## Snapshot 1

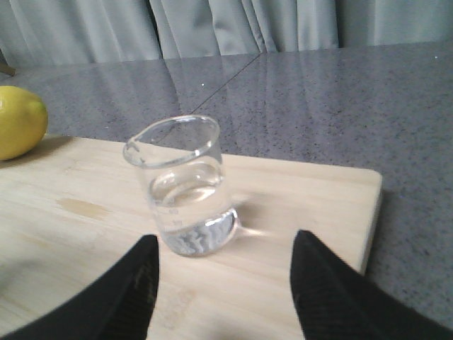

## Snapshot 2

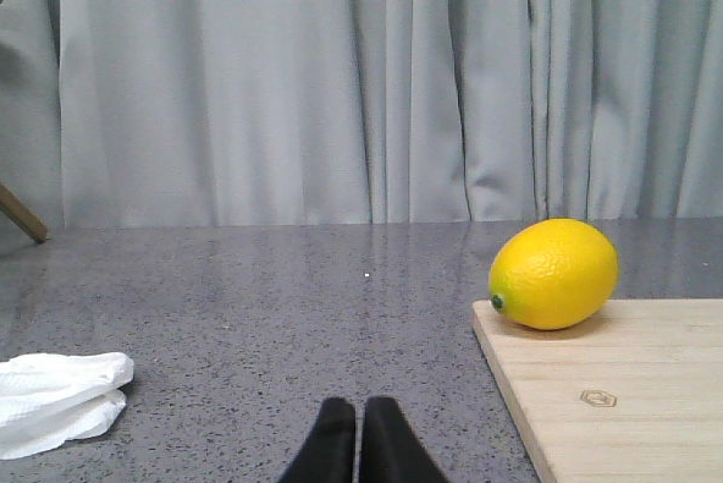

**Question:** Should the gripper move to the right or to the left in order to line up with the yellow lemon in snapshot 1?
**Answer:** Left

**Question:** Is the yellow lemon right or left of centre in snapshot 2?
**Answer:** Right

